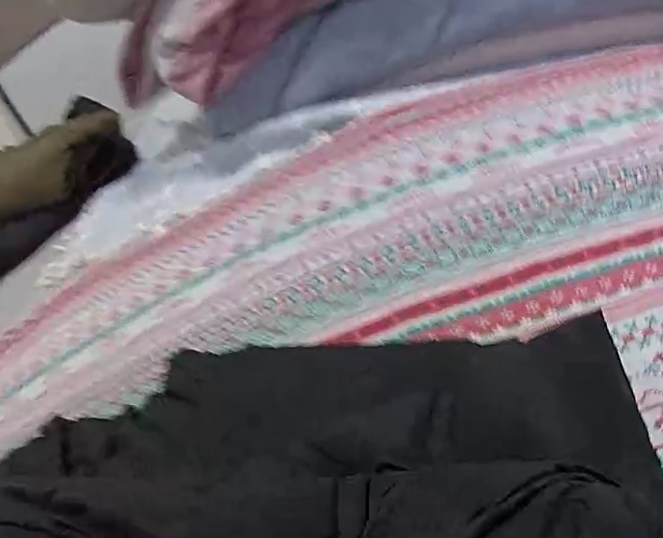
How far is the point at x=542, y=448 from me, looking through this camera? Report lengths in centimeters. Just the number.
18.4

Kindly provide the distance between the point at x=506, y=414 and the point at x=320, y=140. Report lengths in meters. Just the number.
0.430

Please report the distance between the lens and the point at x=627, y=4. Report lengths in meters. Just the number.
0.490

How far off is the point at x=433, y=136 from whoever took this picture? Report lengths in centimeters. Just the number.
47.4

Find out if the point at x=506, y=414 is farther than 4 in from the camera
yes

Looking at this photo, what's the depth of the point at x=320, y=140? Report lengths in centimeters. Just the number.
58.0

